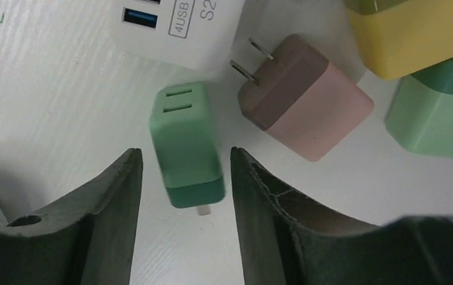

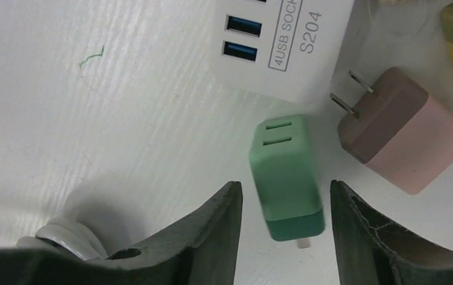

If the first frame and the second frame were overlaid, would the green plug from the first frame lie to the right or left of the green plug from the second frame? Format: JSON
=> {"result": "left"}
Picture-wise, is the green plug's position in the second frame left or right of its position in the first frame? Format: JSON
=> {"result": "right"}
